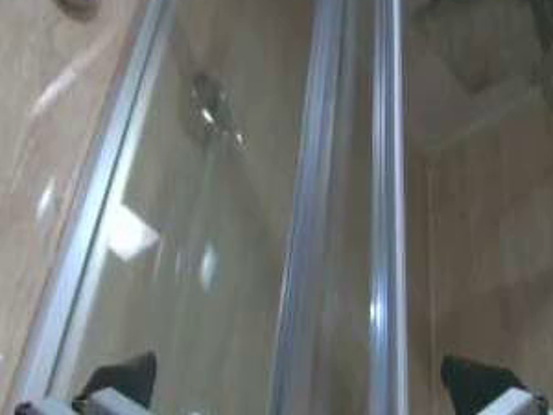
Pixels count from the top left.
The spot at (70, 334) or the shower door at pixel (345, 91): which one is nearer the camera?
the shower door at pixel (345, 91)
How far into the scene is the spot at (485, 85), counting from the camera? No need to be exact.
around 1.1 meters
Compute the depth of the spot at (120, 113) in camera coordinates. No need to be exact.
around 0.8 meters
From the camera, how far is the spot at (476, 303)? No need to be exact.
around 1.3 meters
How much distance lies between the spot at (120, 113) and the shower door at pixel (345, 91), point to point? No need to be exact.
around 0.4 meters
What is the depth value of the spot at (522, 266)? No need to be exact.
around 1.3 meters
Next, the distance between the spot at (546, 231) and the spot at (485, 85). No need to be exact.
around 0.3 meters
How far is the spot at (476, 303) away from the spot at (70, 334)? No need to be exact.
around 1.0 meters
